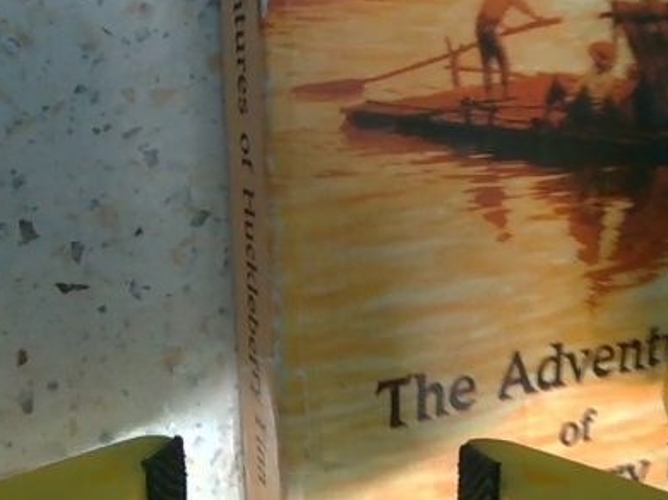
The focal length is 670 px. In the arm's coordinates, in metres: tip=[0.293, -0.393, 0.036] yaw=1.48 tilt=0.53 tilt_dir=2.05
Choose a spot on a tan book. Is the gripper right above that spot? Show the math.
Tan book: at (540, 57)
Where the gripper would land: (312, 464)
Error right in the image ≈ 0.034 m
Error up in the image ≈ 0.056 m
Image right, in the arm's axes = (cos(yaw), sin(yaw)) = (cos(1.48), sin(1.48)) = (0.091, 0.996)
Image up, in the arm's axes = (-sin(yaw), cos(yaw)) = (-0.996, 0.091)
Move = error right × image right + error up × image up = 0.034 × (0.091, 0.996) + 0.056 × (-0.996, 0.091) = (-0.053, 0.039) m
New position = tip + move = (0.293, -0.393) + (-0.053, 0.039) = (0.240, -0.354) m
Length of the move = √((-0.053)² + 0.039²) = 0.066 m
Lined up (within 0.02 m)? 0.066 ≥ 0.02, so no
